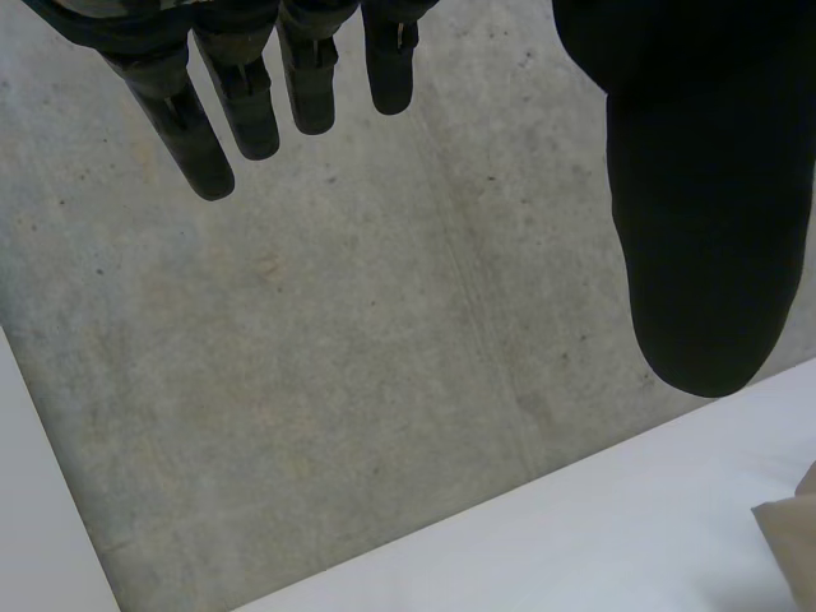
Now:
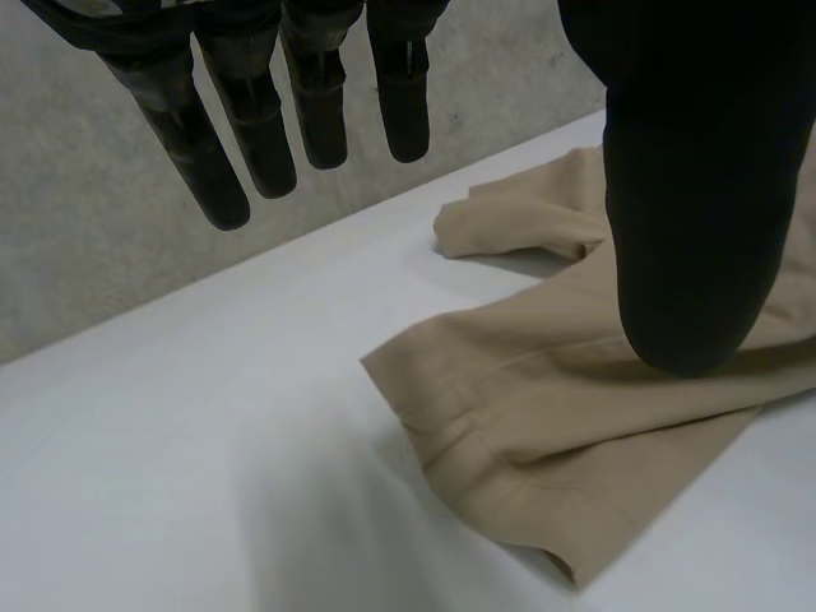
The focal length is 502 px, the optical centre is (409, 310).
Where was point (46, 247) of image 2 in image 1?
[253, 511]
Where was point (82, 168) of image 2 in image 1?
[294, 439]
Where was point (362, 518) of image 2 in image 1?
out of view
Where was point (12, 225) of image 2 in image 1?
[230, 490]
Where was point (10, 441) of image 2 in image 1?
out of view
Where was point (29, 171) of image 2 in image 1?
[253, 442]
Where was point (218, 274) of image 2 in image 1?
[401, 542]
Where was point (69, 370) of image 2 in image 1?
out of view
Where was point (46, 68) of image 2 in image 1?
[282, 357]
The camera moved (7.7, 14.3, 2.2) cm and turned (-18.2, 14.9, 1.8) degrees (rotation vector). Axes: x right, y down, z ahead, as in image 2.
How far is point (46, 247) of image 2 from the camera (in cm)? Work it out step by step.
Match in image 1: (253, 511)
Lens distortion: small
Without the rotation = (253, 511) rotated by (18.2, -14.9, -1.8) degrees = (117, 361)
Shift in y = 361 - 247 = 114 px
Pixels from centre = 361 - 310 = 51 px
Depth = (focal length * move down - pixels from centre * move ahead) / shift = (502 * 14.3 - 51 * 2.2) / 114 = (7178.6 - 112.2) / 114 = 7066.4 / 114 = 62.0 cm
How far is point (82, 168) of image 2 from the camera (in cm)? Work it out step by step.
Match in image 1: (294, 439)
Lens distortion: small
Without the rotation = (294, 439) rotated by (18.2, -14.9, -1.8) degrees = (152, 286)
Shift in y = 286 - 168 = 118 px
Pixels from centre = 286 - 310 = -24 px
Depth = (focal length * move down - pixels from centre * move ahead) / shift = (502 * 14.3 - (-24) * 2.2) / 118 = (7178.6 - (-52.8)) / 118 = 7231.4 / 118 = 61.3 cm
